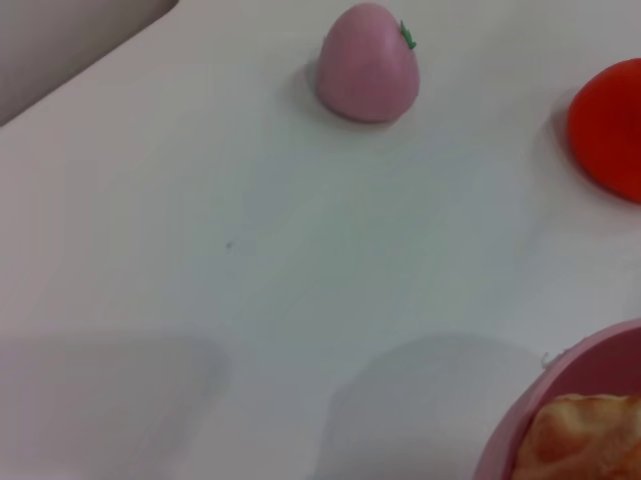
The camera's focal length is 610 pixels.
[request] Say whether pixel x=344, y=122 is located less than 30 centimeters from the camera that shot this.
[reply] No
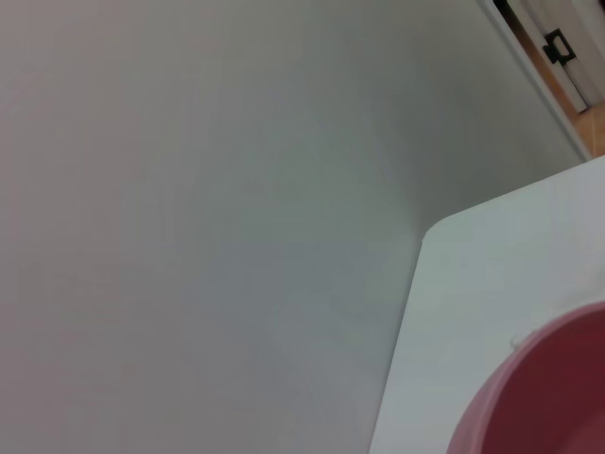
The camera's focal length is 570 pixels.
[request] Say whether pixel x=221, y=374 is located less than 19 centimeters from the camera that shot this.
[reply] No
